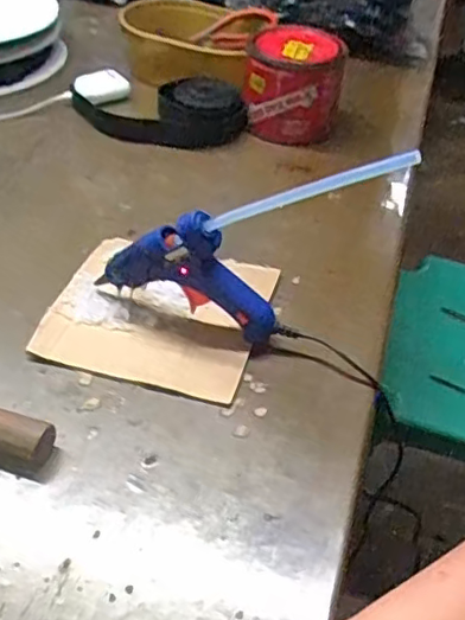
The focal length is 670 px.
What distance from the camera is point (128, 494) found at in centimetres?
40.9

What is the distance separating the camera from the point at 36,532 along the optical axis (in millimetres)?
384

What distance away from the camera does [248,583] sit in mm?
364

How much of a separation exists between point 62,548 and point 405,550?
55.4 centimetres

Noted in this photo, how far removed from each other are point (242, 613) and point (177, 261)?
24.3 cm

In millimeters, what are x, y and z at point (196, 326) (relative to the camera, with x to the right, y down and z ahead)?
(-28, 16, 528)

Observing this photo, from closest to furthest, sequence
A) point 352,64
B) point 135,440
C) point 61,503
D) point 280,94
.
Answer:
1. point 61,503
2. point 135,440
3. point 280,94
4. point 352,64

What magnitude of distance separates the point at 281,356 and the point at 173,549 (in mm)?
184

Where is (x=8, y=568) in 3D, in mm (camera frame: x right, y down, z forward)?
(-127, 148, 366)

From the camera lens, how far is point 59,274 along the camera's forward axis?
22.60 inches

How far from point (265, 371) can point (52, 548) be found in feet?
0.654

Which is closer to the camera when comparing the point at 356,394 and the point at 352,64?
the point at 356,394

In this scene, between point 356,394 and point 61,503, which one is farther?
point 356,394

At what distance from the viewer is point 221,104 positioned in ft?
2.560

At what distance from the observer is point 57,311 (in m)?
0.528

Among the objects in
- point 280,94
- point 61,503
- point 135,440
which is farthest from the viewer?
point 280,94

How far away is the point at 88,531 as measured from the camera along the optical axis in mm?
386

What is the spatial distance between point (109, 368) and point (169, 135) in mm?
364

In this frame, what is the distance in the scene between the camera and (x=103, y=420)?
45.5 cm

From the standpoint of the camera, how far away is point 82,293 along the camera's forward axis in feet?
1.783

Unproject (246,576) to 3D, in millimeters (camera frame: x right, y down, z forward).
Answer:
(8, 155, 367)

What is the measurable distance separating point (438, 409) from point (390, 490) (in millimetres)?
124

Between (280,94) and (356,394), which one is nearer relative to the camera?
(356,394)
